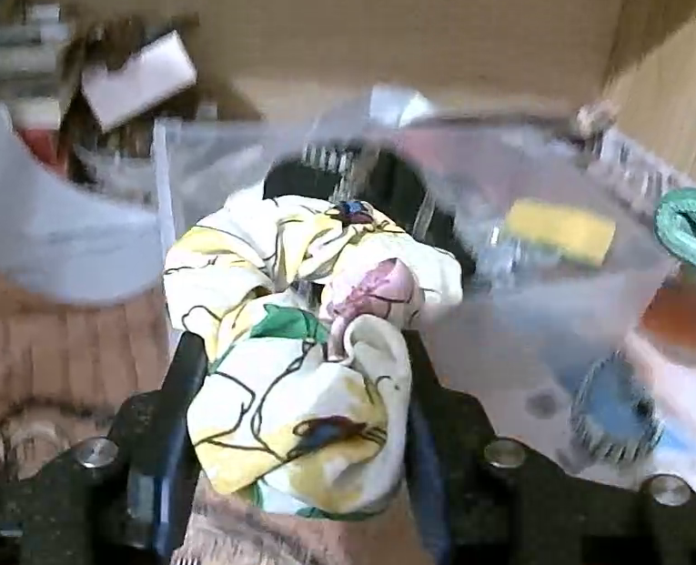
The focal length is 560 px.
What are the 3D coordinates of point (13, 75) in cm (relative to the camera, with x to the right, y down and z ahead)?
(-18.4, -11.0, 25.3)

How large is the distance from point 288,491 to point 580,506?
46 millimetres

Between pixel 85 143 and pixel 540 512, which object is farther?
pixel 85 143

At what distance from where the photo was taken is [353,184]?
235mm

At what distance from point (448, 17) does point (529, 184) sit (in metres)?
0.175

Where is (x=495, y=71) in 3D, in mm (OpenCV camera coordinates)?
(143, -196, 491)

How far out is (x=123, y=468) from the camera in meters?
0.077

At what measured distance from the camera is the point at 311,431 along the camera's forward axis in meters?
0.087

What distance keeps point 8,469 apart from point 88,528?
179mm

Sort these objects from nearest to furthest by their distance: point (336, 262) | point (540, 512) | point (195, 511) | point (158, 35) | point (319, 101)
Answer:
point (540, 512)
point (336, 262)
point (195, 511)
point (158, 35)
point (319, 101)

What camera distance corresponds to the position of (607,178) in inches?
19.52

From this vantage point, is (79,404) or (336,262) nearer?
(336,262)

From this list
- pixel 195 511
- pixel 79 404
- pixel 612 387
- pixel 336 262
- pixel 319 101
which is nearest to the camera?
pixel 336 262

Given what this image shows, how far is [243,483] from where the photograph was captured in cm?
8.8

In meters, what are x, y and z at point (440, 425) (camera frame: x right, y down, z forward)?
(0.016, 0.024, 0.091)

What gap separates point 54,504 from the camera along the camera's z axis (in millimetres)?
66

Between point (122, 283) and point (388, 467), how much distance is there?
241mm

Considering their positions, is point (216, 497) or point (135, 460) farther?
point (216, 497)

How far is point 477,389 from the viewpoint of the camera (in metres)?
0.276

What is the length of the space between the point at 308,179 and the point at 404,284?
0.420 feet

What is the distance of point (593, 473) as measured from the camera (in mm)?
245

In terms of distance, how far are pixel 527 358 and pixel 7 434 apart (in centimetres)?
24.8

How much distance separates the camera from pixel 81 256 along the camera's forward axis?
29.8 cm
